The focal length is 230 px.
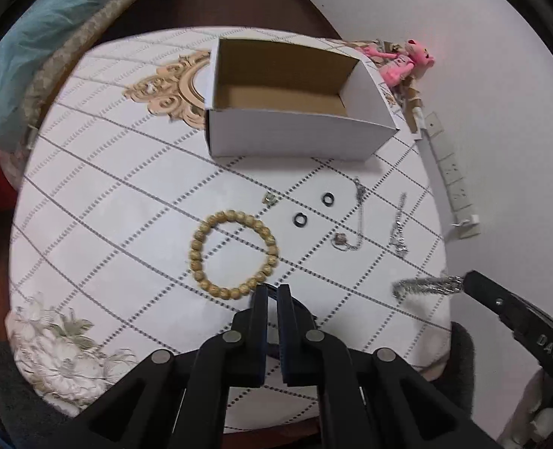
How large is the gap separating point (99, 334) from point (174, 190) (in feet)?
0.519

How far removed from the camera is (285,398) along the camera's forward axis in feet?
0.554

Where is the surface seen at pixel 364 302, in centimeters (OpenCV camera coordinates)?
(9.0, 7.9, 21.2)

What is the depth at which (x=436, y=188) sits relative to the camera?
0.665 m

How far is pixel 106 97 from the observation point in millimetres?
208

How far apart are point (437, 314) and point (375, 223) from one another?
0.156 metres

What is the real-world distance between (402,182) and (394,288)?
138mm

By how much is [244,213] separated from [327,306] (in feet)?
0.377

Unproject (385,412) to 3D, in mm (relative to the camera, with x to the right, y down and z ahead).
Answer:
(29, 48, 39)

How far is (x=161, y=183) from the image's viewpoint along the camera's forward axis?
199 mm

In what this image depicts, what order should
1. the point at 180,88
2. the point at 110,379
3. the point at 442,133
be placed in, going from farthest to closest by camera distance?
the point at 442,133
the point at 180,88
the point at 110,379

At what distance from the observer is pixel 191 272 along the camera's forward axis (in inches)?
7.25

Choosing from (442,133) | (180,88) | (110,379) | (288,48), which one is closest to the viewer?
(110,379)

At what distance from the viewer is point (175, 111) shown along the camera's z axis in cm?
22.3

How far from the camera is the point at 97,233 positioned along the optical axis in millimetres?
170

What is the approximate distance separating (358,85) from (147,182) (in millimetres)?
267

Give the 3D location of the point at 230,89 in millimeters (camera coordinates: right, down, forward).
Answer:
(-56, -167, 245)

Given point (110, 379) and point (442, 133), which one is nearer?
point (110, 379)

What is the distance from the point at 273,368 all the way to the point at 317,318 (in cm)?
6.2

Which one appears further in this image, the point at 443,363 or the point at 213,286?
the point at 443,363

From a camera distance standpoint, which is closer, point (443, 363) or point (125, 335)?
point (125, 335)

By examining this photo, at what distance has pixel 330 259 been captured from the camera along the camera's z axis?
0.707 ft

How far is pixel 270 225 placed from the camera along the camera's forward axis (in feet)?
0.694
